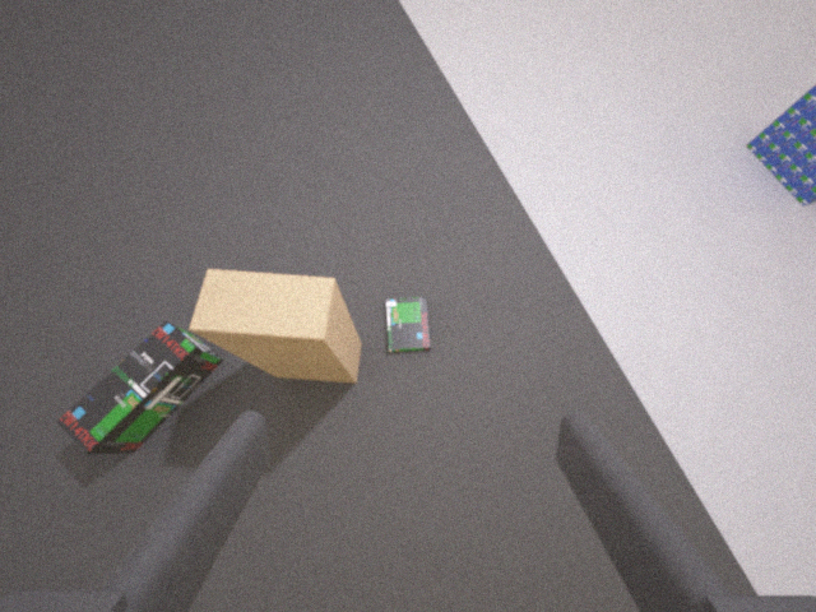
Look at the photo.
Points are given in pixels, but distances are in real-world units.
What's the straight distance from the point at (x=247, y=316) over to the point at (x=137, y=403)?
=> around 7.0 in
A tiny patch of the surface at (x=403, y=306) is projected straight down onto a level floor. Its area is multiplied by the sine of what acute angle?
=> around 90 degrees
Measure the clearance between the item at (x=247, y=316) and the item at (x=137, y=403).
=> around 2.3 in
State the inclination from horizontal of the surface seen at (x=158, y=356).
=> around 0 degrees
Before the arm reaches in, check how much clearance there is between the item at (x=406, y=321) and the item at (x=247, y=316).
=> around 1.2 in
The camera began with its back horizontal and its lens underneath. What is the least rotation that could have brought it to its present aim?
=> around 21 degrees
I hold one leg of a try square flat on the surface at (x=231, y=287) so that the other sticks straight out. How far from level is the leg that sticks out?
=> around 90 degrees
